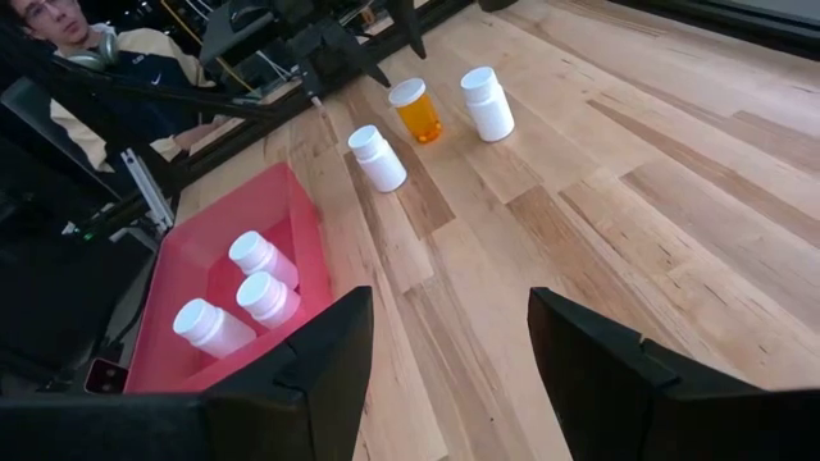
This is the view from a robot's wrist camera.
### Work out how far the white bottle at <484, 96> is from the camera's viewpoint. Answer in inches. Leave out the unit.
16.5

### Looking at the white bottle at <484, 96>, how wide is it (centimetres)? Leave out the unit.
3.7

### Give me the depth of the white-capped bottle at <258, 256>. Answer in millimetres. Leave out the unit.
407

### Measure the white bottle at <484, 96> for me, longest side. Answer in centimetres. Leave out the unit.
7.8

